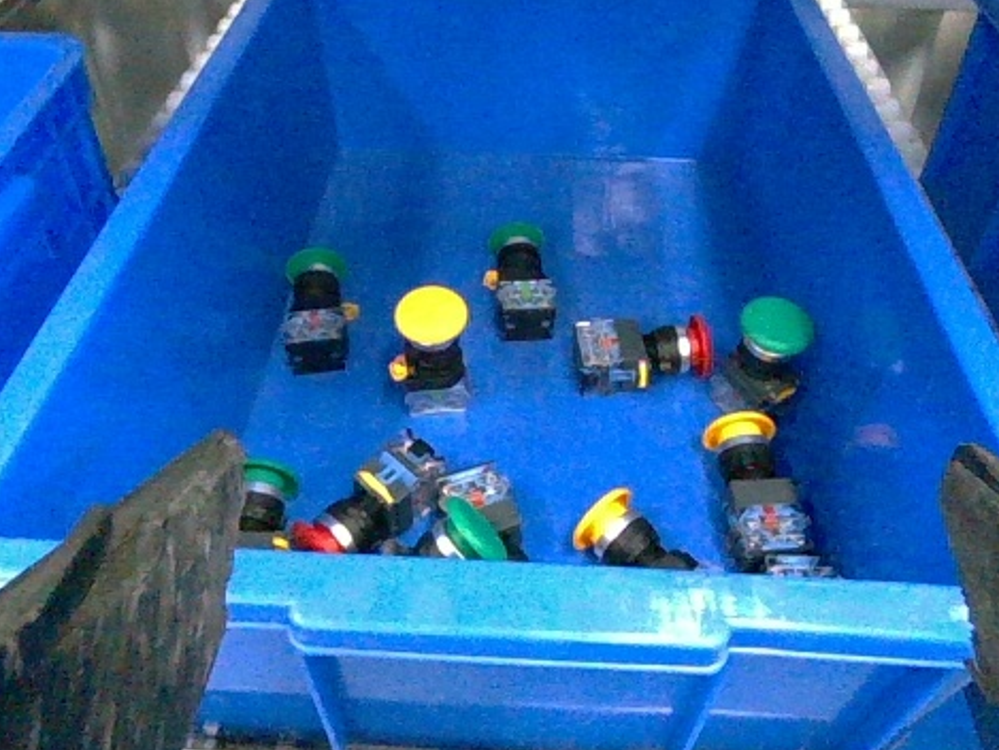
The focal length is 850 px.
the yellow button at 433,312 physical width - 1.6 in
measured distance the yellow button at 433,312 to the large bin at 401,99 - 9.9 in
the large bin at 401,99/the yellow button at 433,312 farther from lens - The large bin
